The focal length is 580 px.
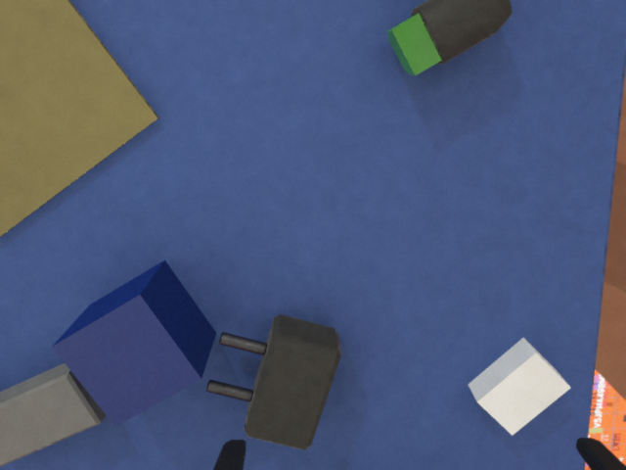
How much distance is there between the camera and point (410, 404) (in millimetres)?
222

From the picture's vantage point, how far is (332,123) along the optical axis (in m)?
0.19

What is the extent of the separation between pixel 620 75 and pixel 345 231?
103 mm

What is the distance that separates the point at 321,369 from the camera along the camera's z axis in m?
0.19

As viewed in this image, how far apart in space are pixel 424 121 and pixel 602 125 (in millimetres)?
59

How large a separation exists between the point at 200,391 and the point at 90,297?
0.05 meters

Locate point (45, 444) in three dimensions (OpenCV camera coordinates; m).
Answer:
(-0.095, 0.074, 0.207)

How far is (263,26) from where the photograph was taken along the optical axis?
184 mm

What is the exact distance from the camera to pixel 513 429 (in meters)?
0.21

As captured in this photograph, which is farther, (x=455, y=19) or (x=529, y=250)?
(x=529, y=250)

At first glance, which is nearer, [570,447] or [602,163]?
[602,163]

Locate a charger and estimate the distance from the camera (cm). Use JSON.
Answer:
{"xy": [286, 380], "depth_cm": 19.4}

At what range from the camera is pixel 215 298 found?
20.9 cm

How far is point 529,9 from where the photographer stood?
0.602 feet

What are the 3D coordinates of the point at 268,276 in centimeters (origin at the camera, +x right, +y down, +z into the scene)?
(-1.6, 1.5, 20.7)

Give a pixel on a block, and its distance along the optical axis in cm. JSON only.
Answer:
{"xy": [138, 344], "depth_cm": 17.7}

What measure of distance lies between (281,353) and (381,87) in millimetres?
93

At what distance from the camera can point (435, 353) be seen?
0.22 metres

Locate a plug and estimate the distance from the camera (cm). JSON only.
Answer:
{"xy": [445, 30], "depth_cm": 16.6}

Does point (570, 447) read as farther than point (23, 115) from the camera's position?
Yes
